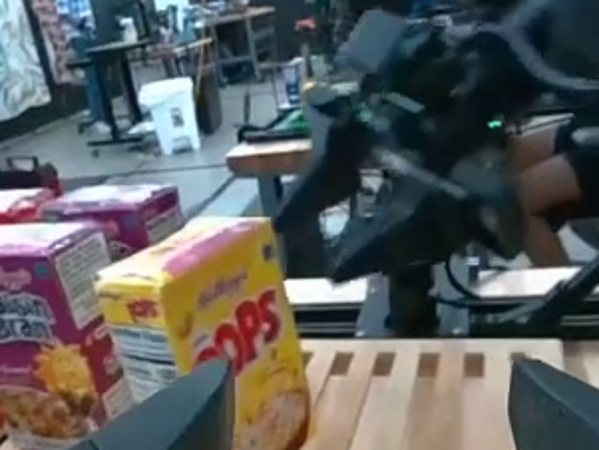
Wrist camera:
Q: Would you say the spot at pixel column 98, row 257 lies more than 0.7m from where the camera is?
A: No.
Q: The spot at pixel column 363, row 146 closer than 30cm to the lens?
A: No.
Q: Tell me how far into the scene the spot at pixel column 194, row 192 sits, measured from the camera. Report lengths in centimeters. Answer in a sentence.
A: The spot at pixel column 194, row 192 appears at a camera distance of 419cm.
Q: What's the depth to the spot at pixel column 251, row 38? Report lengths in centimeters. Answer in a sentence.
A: Seen from the camera, the spot at pixel column 251, row 38 lies at a depth of 531cm.
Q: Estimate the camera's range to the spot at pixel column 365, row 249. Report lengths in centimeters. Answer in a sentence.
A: Relative to the camera, the spot at pixel column 365, row 249 sits at a depth of 36cm.
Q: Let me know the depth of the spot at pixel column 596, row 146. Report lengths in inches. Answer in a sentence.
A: The z-distance from the camera to the spot at pixel column 596, row 146 is 73in.
